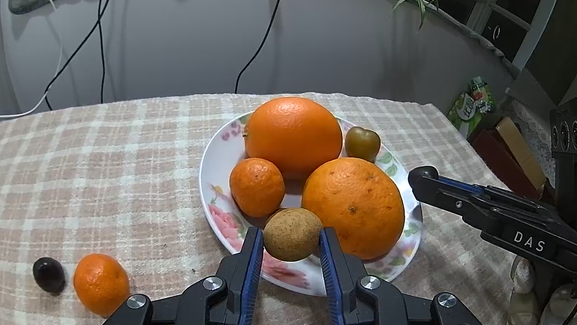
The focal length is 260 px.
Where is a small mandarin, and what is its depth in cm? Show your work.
Pixel: (257, 186)
Edges: (235, 203), (279, 170)
Size in pixels = √((279 - 235)² + (203 - 170)²) = 55 px
Real size ≈ 3.5 cm
Depth = focal length · real size / size in pixels = 260 · 3.5 / 55 = 16.5 cm
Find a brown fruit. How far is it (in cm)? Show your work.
Pixel: (292, 233)
Edges: (263, 235), (319, 235)
Size in pixels = 319 - 263 = 56 px
Real size ≈ 2.6 cm
Depth = focal length · real size / size in pixels = 260 · 2.6 / 56 = 12.1 cm
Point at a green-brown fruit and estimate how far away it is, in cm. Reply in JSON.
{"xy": [362, 143], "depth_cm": 21.6}
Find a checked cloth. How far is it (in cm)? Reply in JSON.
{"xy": [88, 162], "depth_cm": 17.5}
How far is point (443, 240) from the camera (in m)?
0.215
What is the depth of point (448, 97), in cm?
69.9
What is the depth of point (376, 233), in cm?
14.1
